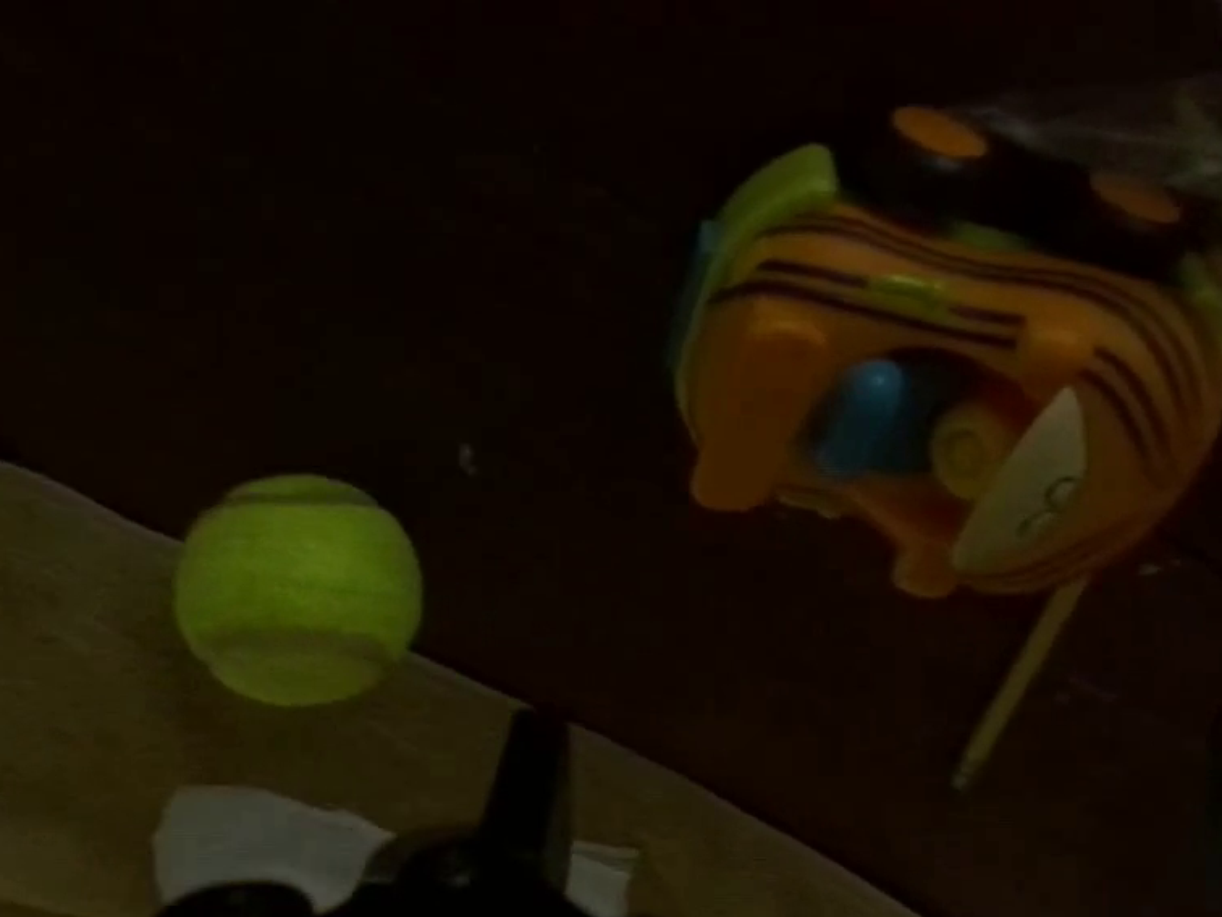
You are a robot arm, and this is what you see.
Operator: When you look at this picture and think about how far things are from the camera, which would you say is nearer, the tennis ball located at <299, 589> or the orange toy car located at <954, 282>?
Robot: the orange toy car
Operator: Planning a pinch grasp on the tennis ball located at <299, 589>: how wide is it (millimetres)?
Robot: 60 mm
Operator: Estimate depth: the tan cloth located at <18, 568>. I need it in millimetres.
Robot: 358 mm
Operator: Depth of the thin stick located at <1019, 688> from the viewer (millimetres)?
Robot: 366 mm
